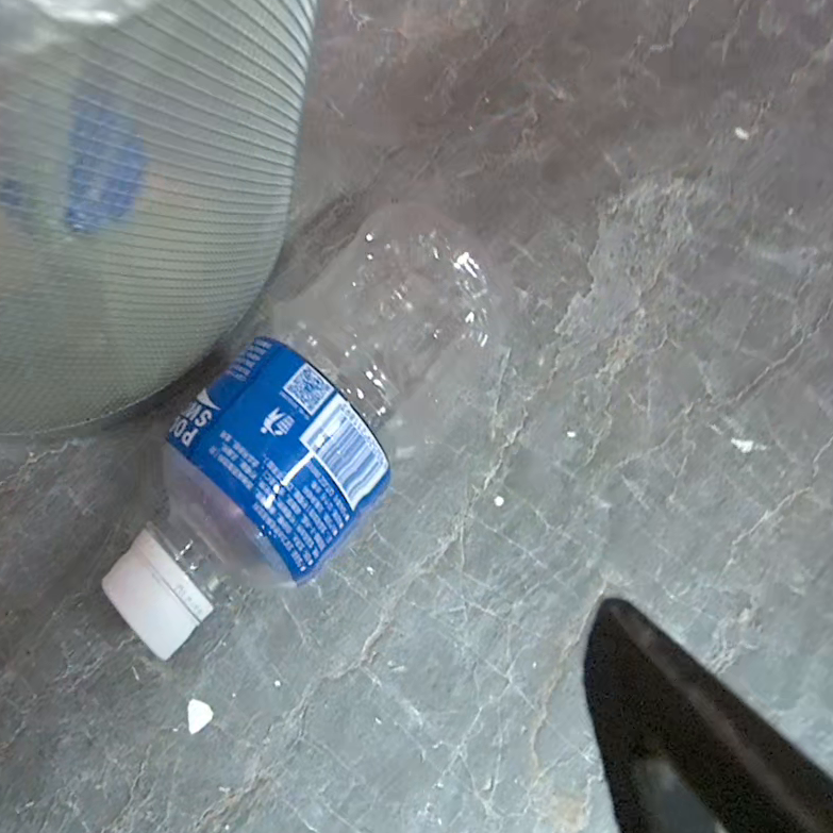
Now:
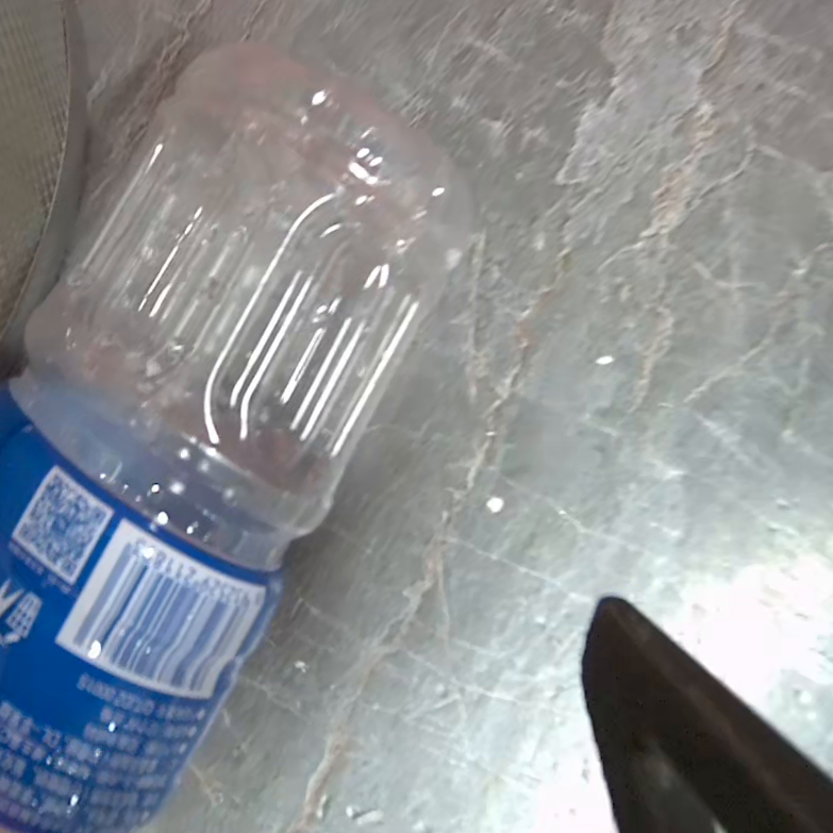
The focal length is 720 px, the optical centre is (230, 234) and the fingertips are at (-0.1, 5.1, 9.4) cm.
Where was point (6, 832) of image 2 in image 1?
[254, 534]
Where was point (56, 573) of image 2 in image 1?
[304, 409]
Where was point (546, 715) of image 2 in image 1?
[515, 630]
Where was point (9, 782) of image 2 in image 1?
[265, 500]
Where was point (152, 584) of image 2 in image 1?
[346, 428]
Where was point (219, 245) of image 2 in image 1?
[390, 292]
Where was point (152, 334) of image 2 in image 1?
[359, 320]
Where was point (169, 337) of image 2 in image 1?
[367, 324]
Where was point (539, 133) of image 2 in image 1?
[547, 303]
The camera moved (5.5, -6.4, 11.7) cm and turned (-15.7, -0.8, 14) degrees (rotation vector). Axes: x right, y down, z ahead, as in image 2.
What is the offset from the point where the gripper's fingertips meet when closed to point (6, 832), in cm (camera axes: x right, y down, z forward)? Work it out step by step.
In image 1: (254, 534)
Lens distortion: small
Without the rotation = (254, 534) rotated by (15.7, 0.8, -14) degrees = (306, 309)
Disparity in y = 309 - 832 = -523 px
Pixels from centre = 309 - 234 = 75 px
Depth = (focal length * move down - pixels from centre * move ahead) / disparity = (720 * (-6.4) - 75 * 11.7) / (-523) = (-4608 - 877.5) / (-523) = -5485.5 / (-523) = 10.5 cm
Right of the camera ~ -3.3 cm
Down from the camera ~ 8.2 cm
Offset = (right, down, depth) - fingertips = (-3.3, 8.2, 10.5) - (-0.1, 5.1, 9.4) = (-3.2, 3.1, 1.1) cm
Between the fingers? no
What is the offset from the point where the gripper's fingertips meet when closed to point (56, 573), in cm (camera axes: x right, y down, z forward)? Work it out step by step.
In image 1: (304, 409)
Lens distortion: small
Without the rotation = (304, 409) rotated by (15.7, 0.8, -14) degrees = (328, 187)
Disparity in y = 187 - 573 = -386 px
Pixels from centre = 187 - 234 = -47 px
Depth = (focal length * move down - pixels from centre * move ahead) / disparity = (720 * (-6.4) - (-47) * 11.7) / (-386) = (-4608 - (-549.9)) / (-386) = -4058.1 / (-386) = 10.5 cm
Right of the camera ~ -2.5 cm
Down from the camera ~ 4.6 cm
Offset = (right, down, depth) - fingertips = (-2.5, 4.6, 10.5) - (-0.1, 5.1, 9.4) = (-2.4, -0.5, 1.1) cm
Between the fingers? maybe
